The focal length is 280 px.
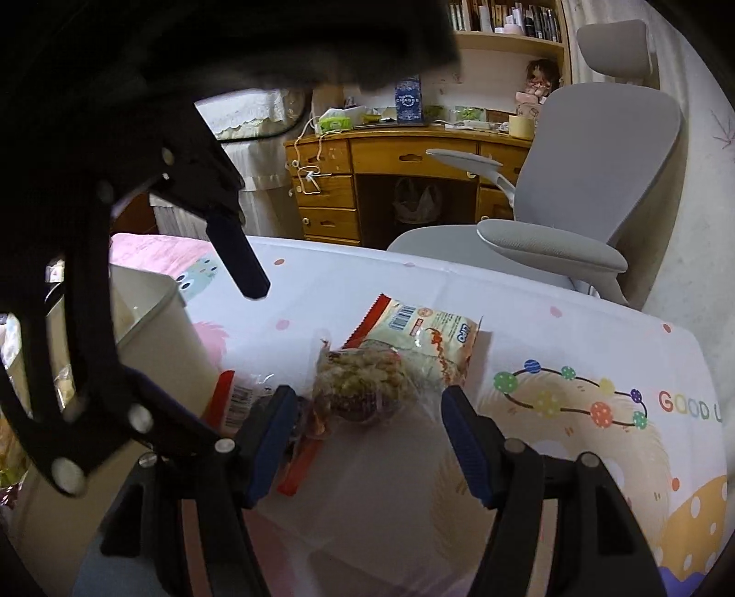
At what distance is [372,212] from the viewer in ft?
4.094

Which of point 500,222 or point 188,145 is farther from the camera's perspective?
point 500,222

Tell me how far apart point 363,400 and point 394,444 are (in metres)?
0.034

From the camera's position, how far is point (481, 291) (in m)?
0.235

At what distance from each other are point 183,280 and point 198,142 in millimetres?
290

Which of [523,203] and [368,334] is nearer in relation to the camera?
[368,334]

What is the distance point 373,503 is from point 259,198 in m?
1.354

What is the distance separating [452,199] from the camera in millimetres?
1282

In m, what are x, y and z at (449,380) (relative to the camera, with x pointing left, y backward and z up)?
(-0.046, -0.152, -0.036)

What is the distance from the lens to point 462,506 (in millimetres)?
112

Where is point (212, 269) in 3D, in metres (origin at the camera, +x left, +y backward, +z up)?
(0.208, -0.328, 0.061)

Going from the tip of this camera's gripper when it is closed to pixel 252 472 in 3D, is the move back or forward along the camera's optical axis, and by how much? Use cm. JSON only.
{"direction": "back", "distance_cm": 6.4}

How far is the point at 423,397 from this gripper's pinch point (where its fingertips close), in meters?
0.034

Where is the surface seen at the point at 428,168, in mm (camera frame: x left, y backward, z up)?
(-209, -886, 523)

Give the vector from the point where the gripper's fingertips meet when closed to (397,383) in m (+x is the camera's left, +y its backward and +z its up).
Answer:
(-0.013, -0.013, 0.002)

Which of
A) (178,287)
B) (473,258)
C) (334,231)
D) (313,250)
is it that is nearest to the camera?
(178,287)

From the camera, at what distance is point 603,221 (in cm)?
33.8

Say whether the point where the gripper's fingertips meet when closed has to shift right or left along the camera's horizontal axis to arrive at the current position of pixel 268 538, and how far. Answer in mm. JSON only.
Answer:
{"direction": "left", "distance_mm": 53}

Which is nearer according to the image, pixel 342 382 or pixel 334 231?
pixel 342 382

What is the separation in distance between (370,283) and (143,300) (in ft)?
0.703

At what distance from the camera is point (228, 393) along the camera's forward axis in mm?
175

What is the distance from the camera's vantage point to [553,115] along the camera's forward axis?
1.522 ft

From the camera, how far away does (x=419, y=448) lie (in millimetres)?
140

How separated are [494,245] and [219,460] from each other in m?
0.292

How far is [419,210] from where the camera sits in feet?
4.297

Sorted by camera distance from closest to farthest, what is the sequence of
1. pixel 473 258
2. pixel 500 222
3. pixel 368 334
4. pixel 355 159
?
pixel 368 334 → pixel 500 222 → pixel 473 258 → pixel 355 159

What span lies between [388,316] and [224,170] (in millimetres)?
145
